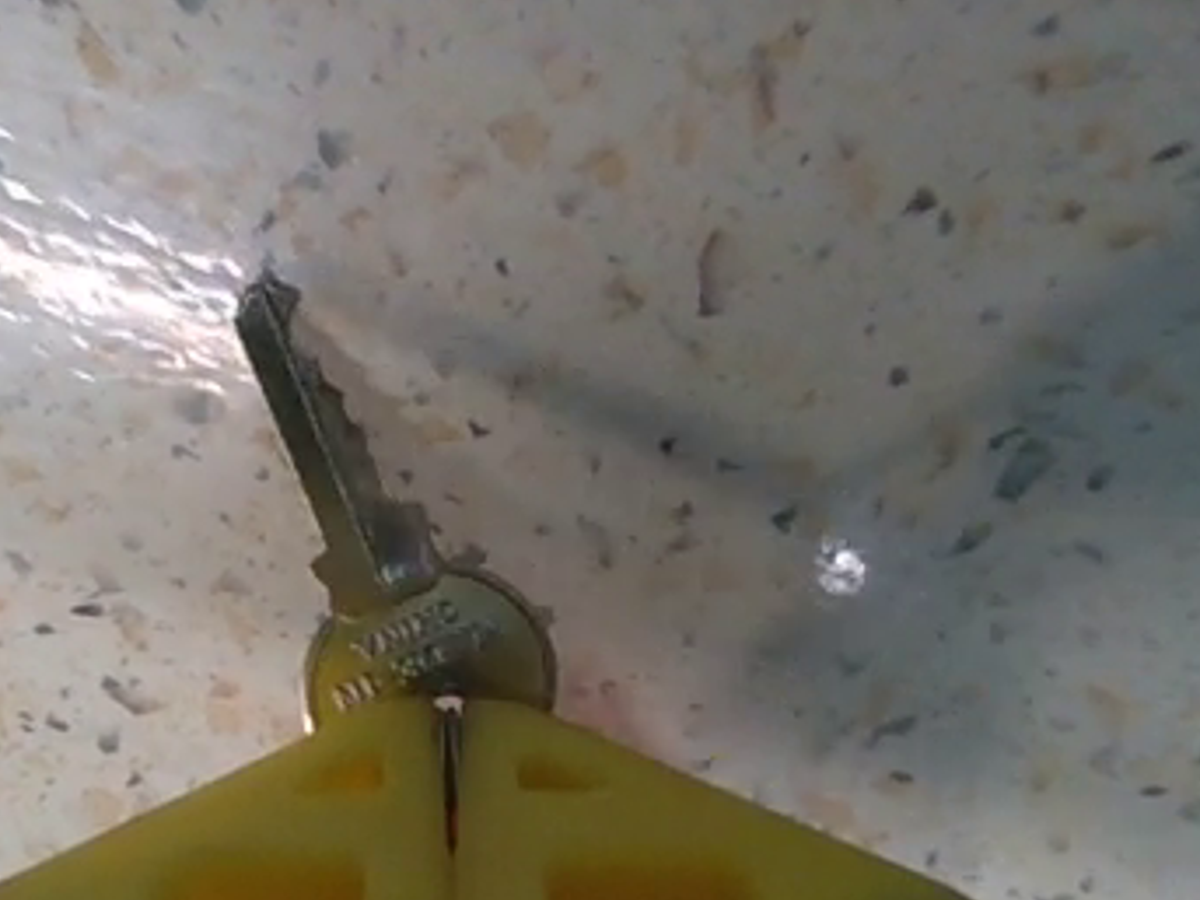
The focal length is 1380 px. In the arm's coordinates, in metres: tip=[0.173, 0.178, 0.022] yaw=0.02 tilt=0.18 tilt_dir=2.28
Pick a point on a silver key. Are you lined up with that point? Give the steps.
Silver key: at (355, 485)
Spot straight below the gripper: (473, 677)
Offset right in the image ≈ -0.009 m
Offset up in the image ≈ 0.014 m
Image right, in the arm's axes = (cos(yaw), sin(yaw)) = (cos(0.02), sin(0.02)) = (1.000, 0.020)
Image up, in the arm's axes = (-sin(yaw), cos(yaw)) = (-0.020, 1.000)
Move = offset right · image right + offset up · image up = -0.009 · (1.000, 0.020) + 0.014 · (-0.020, 1.000) = (-0.009, 0.014) m
New position = tip + move = (0.173, 0.178) + (-0.009, 0.014) = (0.164, 0.192) m
Length of the move = √((-0.009)² + 0.014²) = 0.017 m
Lined up (within 0.02 m)? 0.017 < 0.02, so yes
